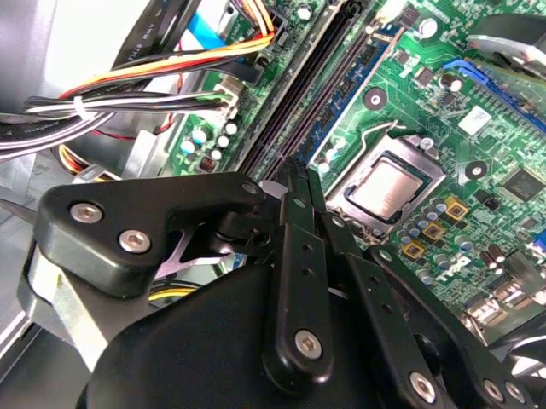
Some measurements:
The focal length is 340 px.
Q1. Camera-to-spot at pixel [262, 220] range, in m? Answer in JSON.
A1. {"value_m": 0.115}

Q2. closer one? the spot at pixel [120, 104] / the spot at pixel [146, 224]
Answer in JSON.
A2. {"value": "spot at pixel [146, 224]"}

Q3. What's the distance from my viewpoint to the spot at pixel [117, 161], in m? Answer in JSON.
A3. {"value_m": 0.219}

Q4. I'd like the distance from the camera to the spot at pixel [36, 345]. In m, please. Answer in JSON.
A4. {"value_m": 0.204}

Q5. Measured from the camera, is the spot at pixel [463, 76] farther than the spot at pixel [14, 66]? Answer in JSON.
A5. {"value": false}

